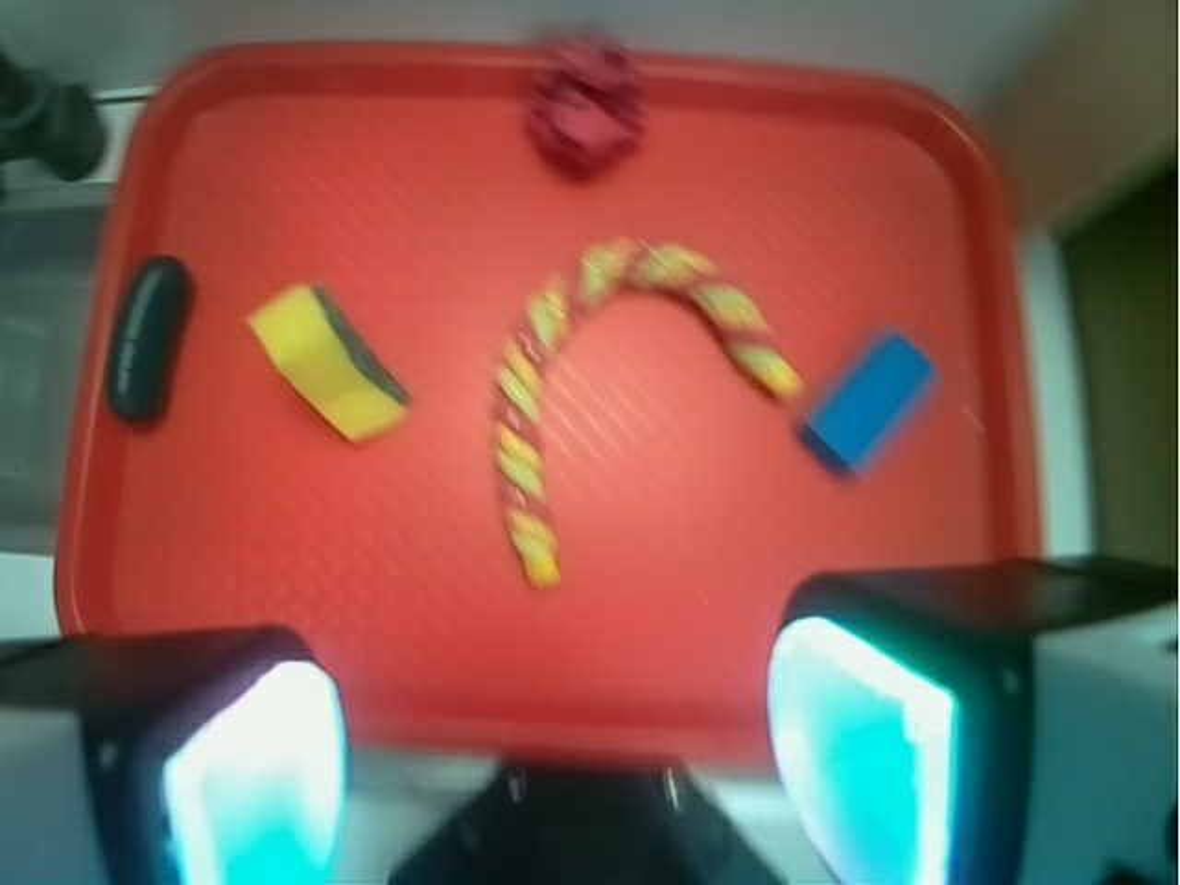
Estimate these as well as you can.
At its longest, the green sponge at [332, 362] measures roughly 2.6 inches.
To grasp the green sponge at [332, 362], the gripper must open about 1.2 inches.
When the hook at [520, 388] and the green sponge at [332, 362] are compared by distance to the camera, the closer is the green sponge.
